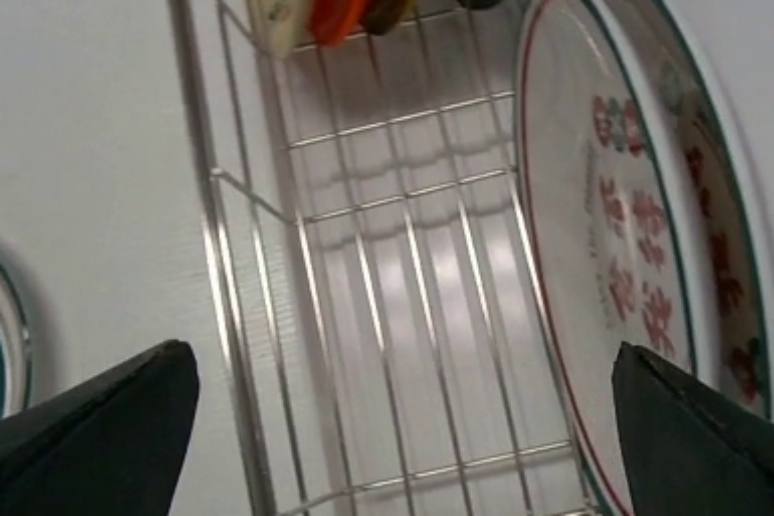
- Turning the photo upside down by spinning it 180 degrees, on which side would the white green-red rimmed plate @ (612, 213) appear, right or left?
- left
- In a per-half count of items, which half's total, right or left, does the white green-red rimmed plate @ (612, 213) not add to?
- left
